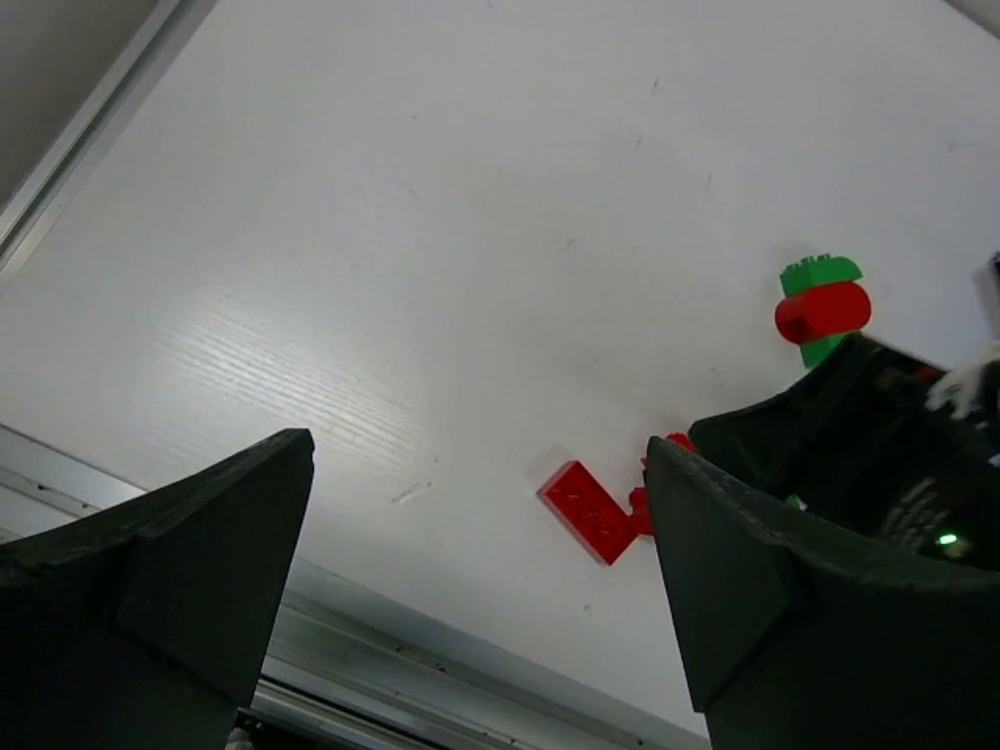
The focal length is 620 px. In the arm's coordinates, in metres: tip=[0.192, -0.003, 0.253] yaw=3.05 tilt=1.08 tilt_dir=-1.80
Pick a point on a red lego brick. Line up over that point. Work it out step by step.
Red lego brick: pixel (591, 514)
Where the gripper would land: (391, 476)
Offset right in the picture ≈ 0.128 m
Offset up in the picture ≈ -0.023 m
Picture right, in the arm's axes = (cos(yaw), sin(yaw)) = (cos(3.05), sin(3.05)) = (-0.996, 0.091)
Picture up, in the arm's axes = (-sin(yaw), cos(yaw)) = (-0.091, -0.996)
Move = offset right × picture right + offset up × picture up = 0.128 × (-0.996, 0.091) + (-0.023) × (-0.091, -0.996) = (-0.125, 0.035) m
Goal = tip + move = (0.192, -0.003) + (-0.125, 0.035) = (0.067, 0.032) m
Distance to move = √((-0.125)² + 0.035²) = 0.130 m
Lined up to begin with (within 0.02 m)? 0.130 ≥ 0.02, so no
